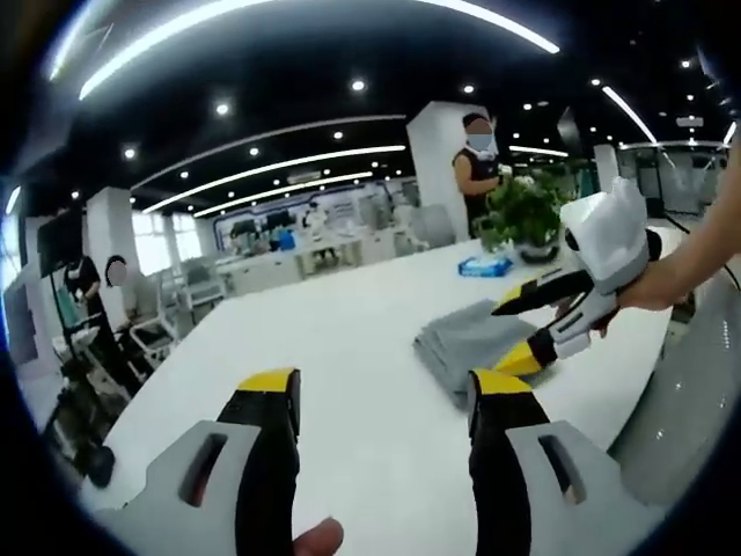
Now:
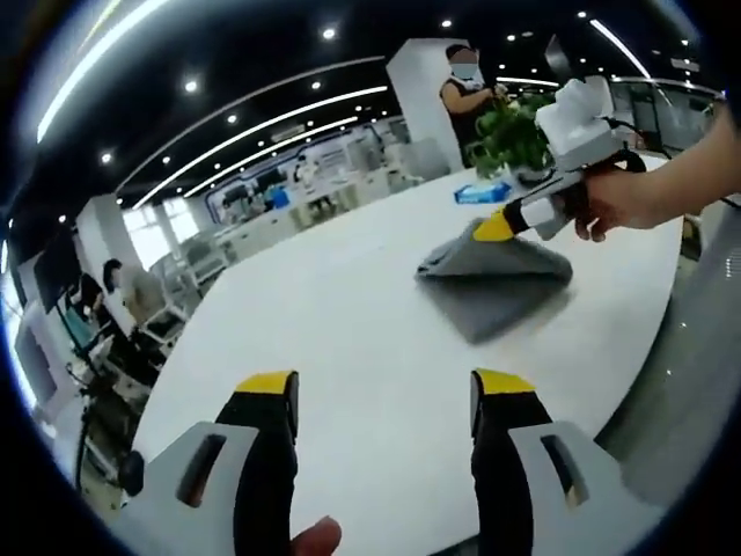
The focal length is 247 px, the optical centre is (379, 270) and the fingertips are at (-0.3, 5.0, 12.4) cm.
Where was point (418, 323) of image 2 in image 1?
[413, 389]
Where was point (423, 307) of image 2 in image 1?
[419, 374]
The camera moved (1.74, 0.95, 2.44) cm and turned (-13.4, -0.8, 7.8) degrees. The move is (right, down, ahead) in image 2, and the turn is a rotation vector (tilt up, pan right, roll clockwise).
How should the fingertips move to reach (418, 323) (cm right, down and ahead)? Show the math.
In image 1: (413, 389)
Lens distortion: small
Without the rotation = (413, 389) rotated by (13.4, 0.8, -7.8) degrees = (425, 319)
Parallax in x = 425 - 418 = 7 px, too small to triangulate
Estimated depth: about 32.2 cm
Right of the camera: about 5.2 cm
Down from the camera: about 7.1 cm
Offset = (right, down, depth) - fingertips = (5.2, 7.1, 32.2) - (-0.3, 5.0, 12.4) = (5.5, 2.1, 19.8) cm
Between the fingers? no
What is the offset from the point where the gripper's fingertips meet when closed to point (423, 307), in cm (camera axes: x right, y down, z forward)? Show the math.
In image 1: (419, 374)
Lens distortion: small
Without the rotation = (419, 374) rotated by (13.4, 0.8, -7.8) degrees = (429, 305)
Parallax in x = 429 - 423 = 6 px, too small to triangulate
Estimated depth: about 35.1 cm
Right of the camera = (x - centre x) * depth / focal length = (423 - 379) * 35.1 / 247 = 6.3 cm
Down from the camera = (y - centre y) * depth / focal length = (307 - 270) * 35.1 / 247 = 5.3 cm
Offset = (right, down, depth) - fingertips = (6.3, 5.3, 35.1) - (-0.3, 5.0, 12.4) = (6.6, 0.3, 22.7) cm
Between the fingers? no
